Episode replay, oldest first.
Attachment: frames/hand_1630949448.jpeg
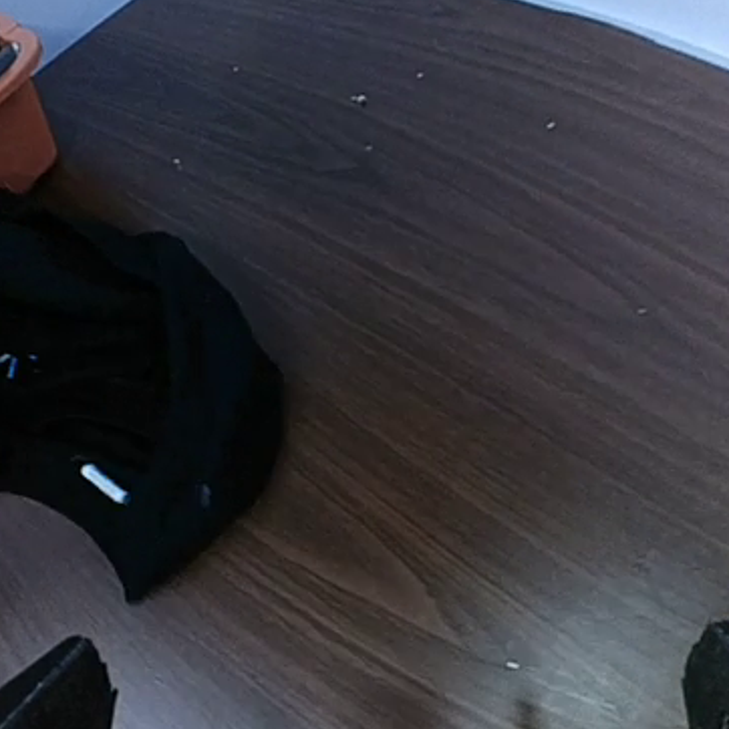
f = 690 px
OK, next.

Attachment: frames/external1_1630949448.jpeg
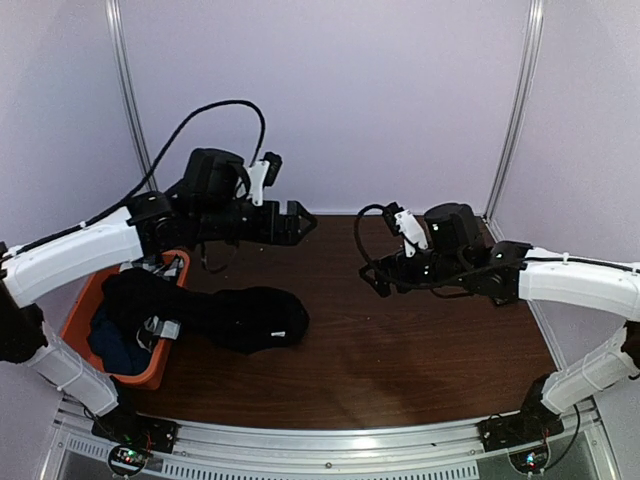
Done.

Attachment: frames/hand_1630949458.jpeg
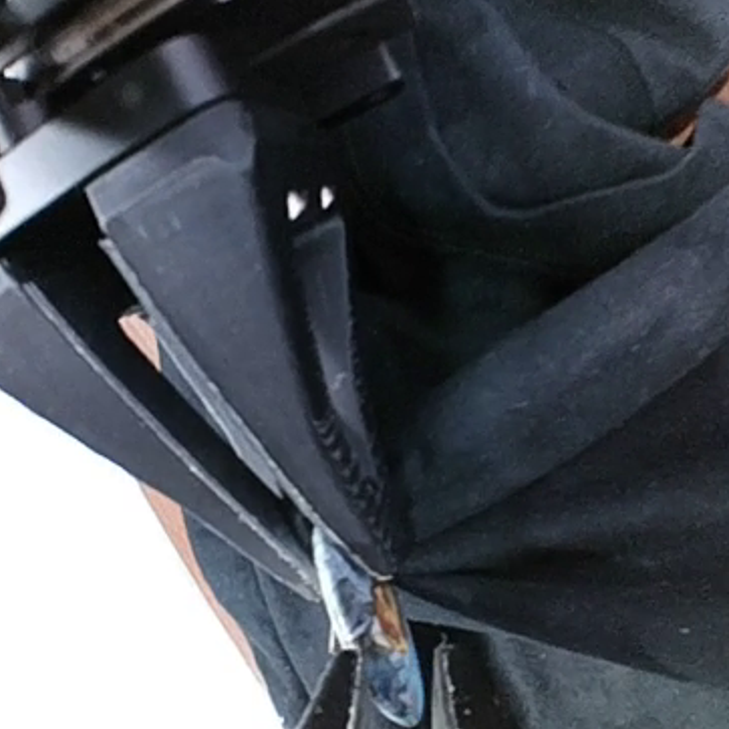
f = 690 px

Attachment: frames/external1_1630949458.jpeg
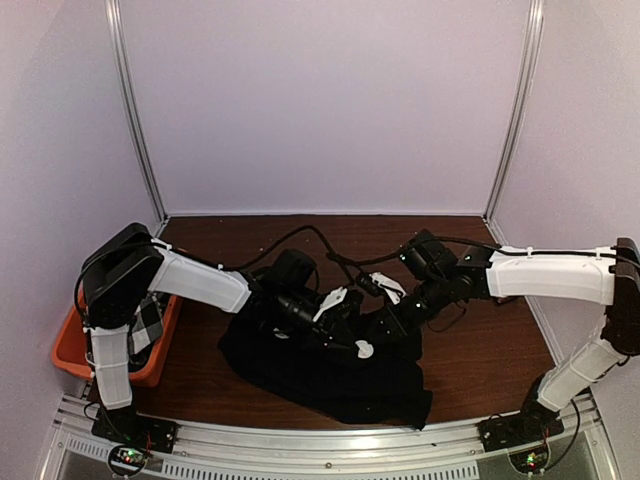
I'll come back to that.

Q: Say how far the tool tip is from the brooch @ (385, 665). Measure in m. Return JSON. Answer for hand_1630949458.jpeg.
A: {"estimate_m": 0.006}
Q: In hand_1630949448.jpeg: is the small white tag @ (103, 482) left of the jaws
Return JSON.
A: {"estimate": true}
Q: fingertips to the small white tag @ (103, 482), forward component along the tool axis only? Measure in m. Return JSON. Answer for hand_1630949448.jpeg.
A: {"estimate_m": 0.203}
